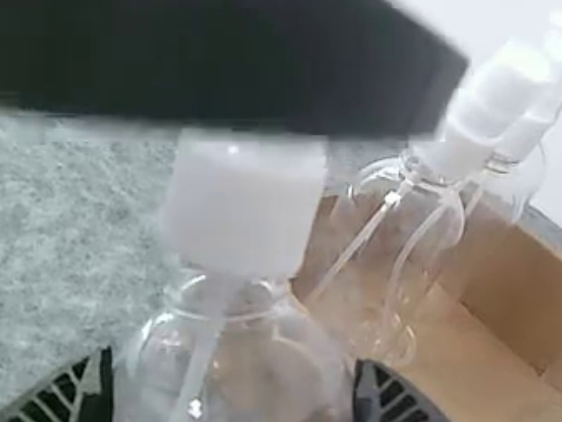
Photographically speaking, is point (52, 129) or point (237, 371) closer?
point (237, 371)

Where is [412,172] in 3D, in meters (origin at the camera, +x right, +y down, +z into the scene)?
(0.042, -0.012, 0.245)

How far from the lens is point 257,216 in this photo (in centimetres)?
11.3

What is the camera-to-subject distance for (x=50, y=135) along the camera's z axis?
13.49 inches

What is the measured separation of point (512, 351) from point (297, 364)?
24.0 cm

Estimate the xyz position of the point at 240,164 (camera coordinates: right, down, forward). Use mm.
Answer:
(-6, -7, 109)

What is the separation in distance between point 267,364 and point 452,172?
132mm

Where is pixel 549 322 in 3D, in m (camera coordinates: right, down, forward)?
(0.116, 0.048, 0.336)

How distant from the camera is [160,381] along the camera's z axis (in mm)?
127

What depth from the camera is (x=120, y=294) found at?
283mm

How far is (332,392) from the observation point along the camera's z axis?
0.424ft

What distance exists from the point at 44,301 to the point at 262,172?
181 millimetres

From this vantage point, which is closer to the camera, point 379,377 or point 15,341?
point 379,377

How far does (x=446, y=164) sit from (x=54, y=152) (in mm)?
182

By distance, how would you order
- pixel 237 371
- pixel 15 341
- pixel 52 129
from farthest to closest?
pixel 52 129 > pixel 15 341 > pixel 237 371

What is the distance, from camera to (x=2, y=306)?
25.8cm

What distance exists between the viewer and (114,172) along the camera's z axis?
1.113 ft

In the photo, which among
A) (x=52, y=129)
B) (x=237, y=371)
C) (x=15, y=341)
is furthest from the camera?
(x=52, y=129)

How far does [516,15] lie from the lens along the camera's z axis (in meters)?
0.499

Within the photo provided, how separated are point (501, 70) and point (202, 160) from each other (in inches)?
5.36

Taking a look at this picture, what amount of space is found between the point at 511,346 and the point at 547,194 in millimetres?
176

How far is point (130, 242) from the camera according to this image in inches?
12.12

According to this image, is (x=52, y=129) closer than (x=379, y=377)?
No
